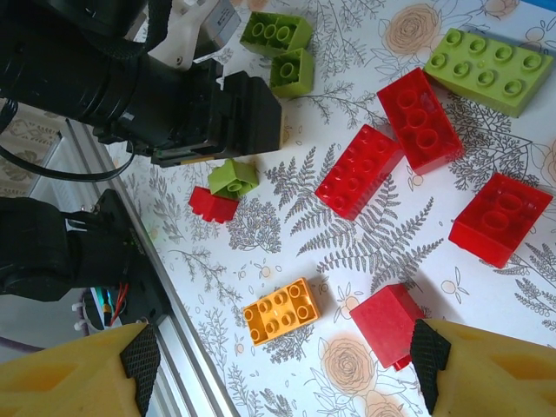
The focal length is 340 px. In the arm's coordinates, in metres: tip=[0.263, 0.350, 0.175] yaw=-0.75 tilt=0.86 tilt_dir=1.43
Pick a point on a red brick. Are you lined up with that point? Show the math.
Red brick: pixel (390, 322)
Where the gripper would land if lowered straight down: (403, 309)
Gap right in the picture ≈ -0.008 m
Gap up in the picture ≈ -0.007 m
Picture right, in the arm's axes = (cos(yaw), sin(yaw)) = (cos(-0.75), sin(-0.75)) = (0.732, -0.682)
Picture up, in the arm's axes = (-sin(yaw), cos(yaw)) = (0.682, 0.732)
Move = gap right × picture right + gap up × picture up = -0.008 × (0.732, -0.682) + (-0.007) × (0.682, 0.732) = (-0.011, 0.000) m
New position = tip + move = (0.263, 0.350) + (-0.011, 0.000) = (0.252, 0.350) m
Length of the move = √((-0.011)² + 0.000²) = 0.011 m
Lined up (within 0.02 m)? 0.011 < 0.02, so yes
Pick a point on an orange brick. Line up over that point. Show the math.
Orange brick: pixel (280, 311)
Where the gripper would land if lowered straight down: (403, 309)
Gap right in the picture ≈ -0.096 m
Gap up in the picture ≈ -0.004 m
Picture right, in the arm's axes = (cos(yaw), sin(yaw)) = (cos(-0.75), sin(-0.75)) = (0.732, -0.682)
Picture up, in the arm's axes = (-sin(yaw), cos(yaw)) = (0.682, 0.732)
Move = gap right × picture right + gap up × picture up = -0.096 × (0.732, -0.682) + (-0.004) × (0.682, 0.732) = (-0.073, 0.063) m
New position = tip + move = (0.263, 0.350) + (-0.073, 0.063) = (0.190, 0.413) m
Length of the move = √((-0.073)² + 0.063²) = 0.096 m
Already lined up (within 0.02 m)? 0.096 ≥ 0.02, so no
